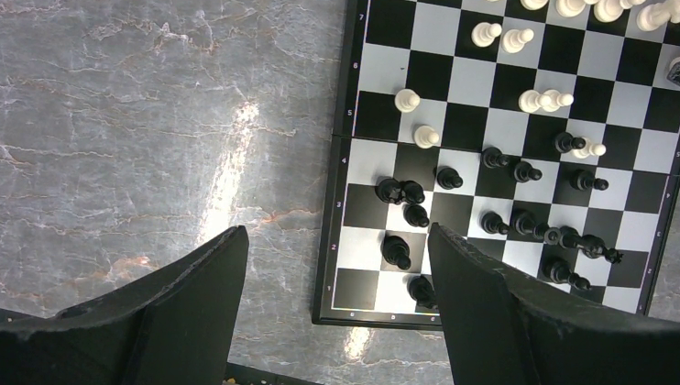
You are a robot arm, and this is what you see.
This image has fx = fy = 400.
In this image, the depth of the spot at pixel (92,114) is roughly 27.1 cm.
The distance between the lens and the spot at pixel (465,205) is 29.4 cm.
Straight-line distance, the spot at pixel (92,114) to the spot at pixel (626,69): 38.6 cm.
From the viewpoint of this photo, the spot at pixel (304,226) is 30.1 cm away.
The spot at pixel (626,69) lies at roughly 28.7 cm from the camera.
